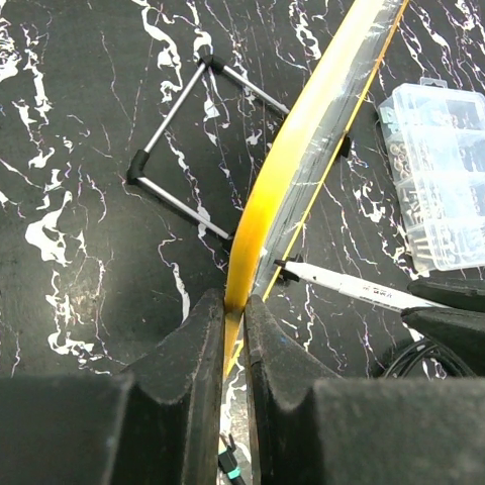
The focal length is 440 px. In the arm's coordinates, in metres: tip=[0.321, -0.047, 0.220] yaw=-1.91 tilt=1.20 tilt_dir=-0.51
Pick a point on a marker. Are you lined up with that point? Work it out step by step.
Marker: pixel (353, 287)
Spot straight below the gripper: (125, 339)
Error right in the image ≈ 0.080 m
Error up in the image ≈ 0.017 m
Image right, in the arm's axes = (cos(yaw), sin(yaw)) = (cos(-1.91), sin(-1.91)) = (-0.333, -0.943)
Image up, in the arm's axes = (-sin(yaw), cos(yaw)) = (0.943, -0.333)
Move = error right * image right + error up * image up = 0.080 * (-0.333, -0.943) + 0.017 * (0.943, -0.333) = (-0.011, -0.081) m
Target = tip + move = (0.321, -0.047) + (-0.011, -0.081) = (0.310, -0.128) m
Length of the move = sqrt((-0.011)^2 + (-0.081)^2) = 0.082 m
Lined up (within 0.02 m)? 0.082 >= 0.02, so no
